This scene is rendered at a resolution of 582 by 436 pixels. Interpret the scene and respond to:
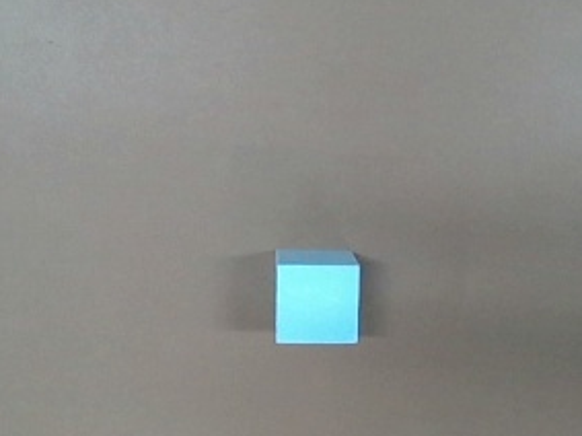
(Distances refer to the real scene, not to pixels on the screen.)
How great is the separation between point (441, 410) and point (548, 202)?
0.627ft

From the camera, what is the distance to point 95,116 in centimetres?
61.6

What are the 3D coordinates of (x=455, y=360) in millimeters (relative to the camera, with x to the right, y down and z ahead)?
(135, 117, 655)

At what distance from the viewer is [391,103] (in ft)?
2.045

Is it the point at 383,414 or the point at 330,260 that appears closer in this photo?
the point at 330,260

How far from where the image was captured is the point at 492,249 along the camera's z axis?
64.3 centimetres

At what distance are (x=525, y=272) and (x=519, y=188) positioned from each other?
6.9 centimetres

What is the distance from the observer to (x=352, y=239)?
0.637 metres

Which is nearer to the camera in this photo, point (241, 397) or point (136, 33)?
point (136, 33)

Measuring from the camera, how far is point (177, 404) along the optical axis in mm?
651

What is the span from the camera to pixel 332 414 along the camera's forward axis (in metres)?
0.657

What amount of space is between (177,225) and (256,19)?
17.0 centimetres

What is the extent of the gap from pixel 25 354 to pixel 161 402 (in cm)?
11.6

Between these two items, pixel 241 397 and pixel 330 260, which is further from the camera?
pixel 241 397

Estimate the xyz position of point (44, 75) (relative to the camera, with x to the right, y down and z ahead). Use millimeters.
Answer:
(-189, -110, 610)

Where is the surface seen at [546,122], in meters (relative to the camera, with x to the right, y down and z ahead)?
(0.201, -0.075, 0.630)

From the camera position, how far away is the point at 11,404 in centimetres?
64.5

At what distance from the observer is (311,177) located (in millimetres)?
629

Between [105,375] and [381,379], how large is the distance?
0.738ft

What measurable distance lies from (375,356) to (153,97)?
273 mm

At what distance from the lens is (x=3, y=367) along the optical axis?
641 mm
